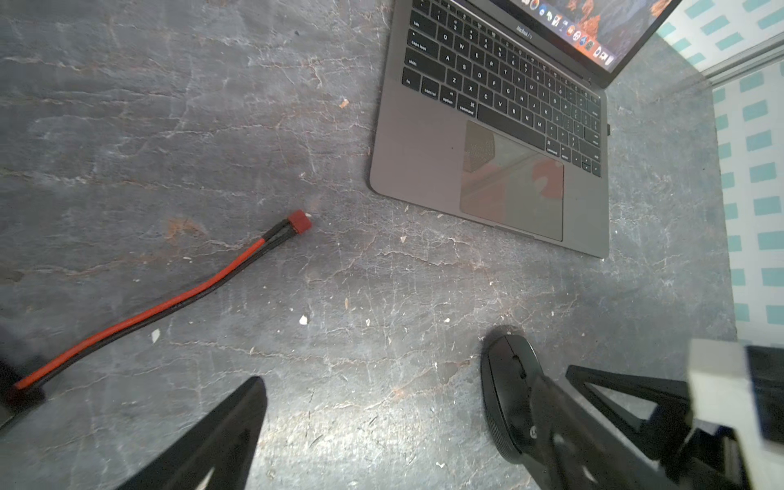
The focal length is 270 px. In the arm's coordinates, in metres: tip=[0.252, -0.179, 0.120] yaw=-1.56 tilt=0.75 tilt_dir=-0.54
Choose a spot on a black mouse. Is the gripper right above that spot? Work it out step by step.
Black mouse: pixel (510, 363)
Going straight down, the gripper lands at: (328, 338)
Offset right in the image ≈ 0.153 m
Offset up in the image ≈ -0.028 m
Image right, in the arm's axes = (cos(yaw), sin(yaw)) = (cos(-1.56), sin(-1.56)) = (0.011, -1.000)
Image up, in the arm's axes = (-sin(yaw), cos(yaw)) = (1.000, 0.011)
Move = offset right * image right + offset up * image up = 0.153 * (0.011, -1.000) + (-0.028) * (1.000, 0.011) = (-0.026, -0.153) m
Target = tip + move = (0.252, -0.179) + (-0.026, -0.153) = (0.226, -0.332) m
Length of the move = sqrt((-0.026)^2 + (-0.153)^2) = 0.155 m
Lined up (within 0.02 m)? 0.155 >= 0.02, so no
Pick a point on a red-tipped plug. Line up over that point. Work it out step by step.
Red-tipped plug: pixel (300, 223)
Going straight down, the gripper lands at: (328, 338)
Offset right in the image ≈ -0.023 m
Offset up in the image ≈ 0.073 m
Image right, in the arm's axes = (cos(yaw), sin(yaw)) = (cos(-1.56), sin(-1.56)) = (0.011, -1.000)
Image up, in the arm's axes = (-sin(yaw), cos(yaw)) = (1.000, 0.011)
Move = offset right * image right + offset up * image up = -0.023 * (0.011, -1.000) + 0.073 * (1.000, 0.011) = (0.073, 0.024) m
Target = tip + move = (0.252, -0.179) + (0.073, 0.024) = (0.325, -0.155) m
Length of the move = sqrt(0.073^2 + 0.024^2) = 0.077 m
Lined up to begin with (within 0.02 m)? 0.077 >= 0.02, so no
